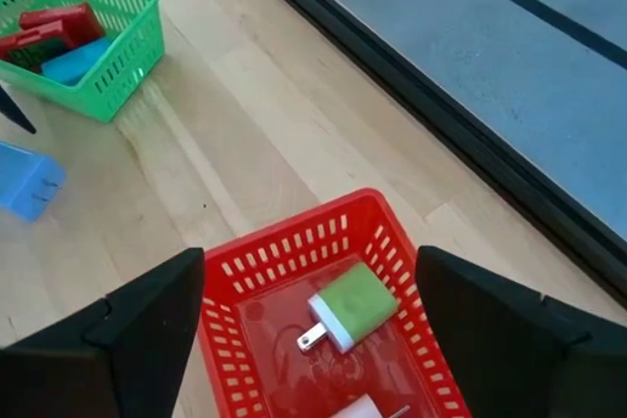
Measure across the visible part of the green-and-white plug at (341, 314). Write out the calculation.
Real span ≈ 6.0 cm
Edge pixels: (299, 346), (382, 284)
Span in pixels = sqrt((382 - 299)^2 + (346 - 284)^2) = 104 px
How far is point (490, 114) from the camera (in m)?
1.274
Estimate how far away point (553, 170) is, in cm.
116.4
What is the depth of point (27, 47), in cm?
33.6
